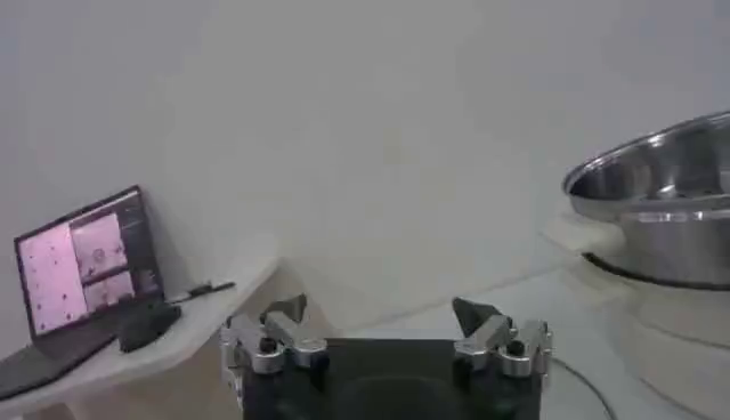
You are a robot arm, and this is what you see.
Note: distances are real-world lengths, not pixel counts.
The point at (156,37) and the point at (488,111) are 65.9 cm apart.
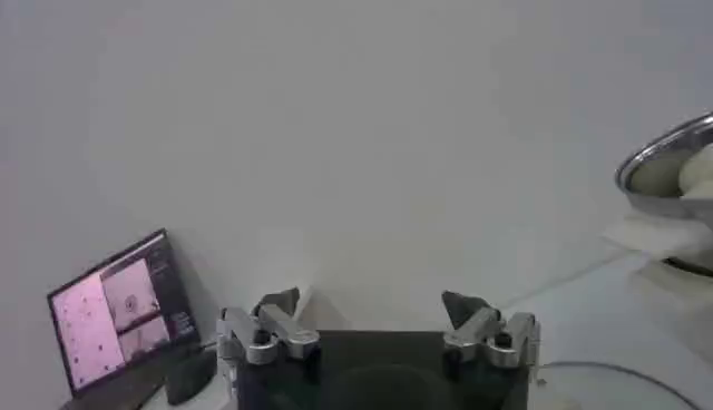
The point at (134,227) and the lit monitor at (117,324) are 22.2 cm apart.
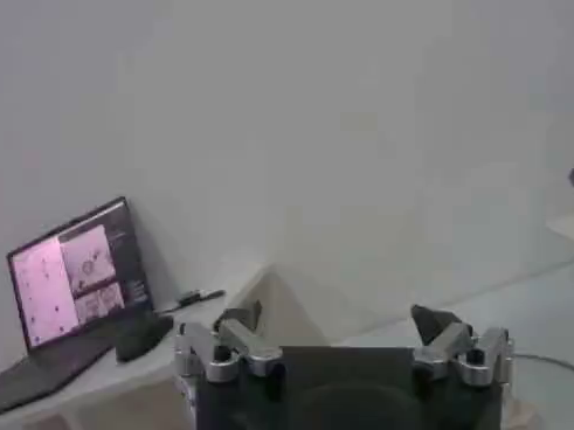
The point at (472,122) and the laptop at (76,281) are 89.7 cm apart.
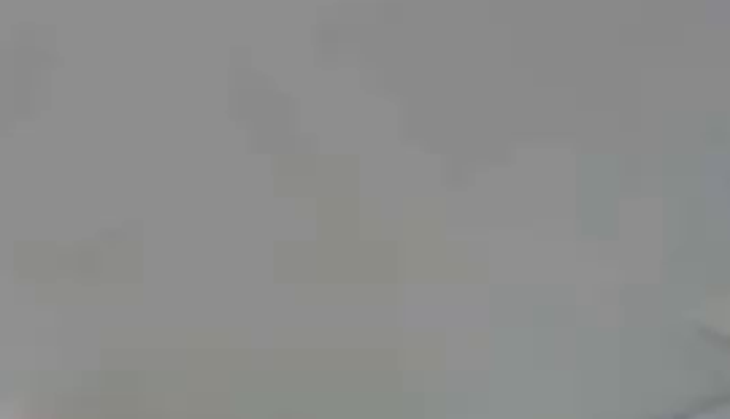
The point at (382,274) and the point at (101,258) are 22.7 cm apart.
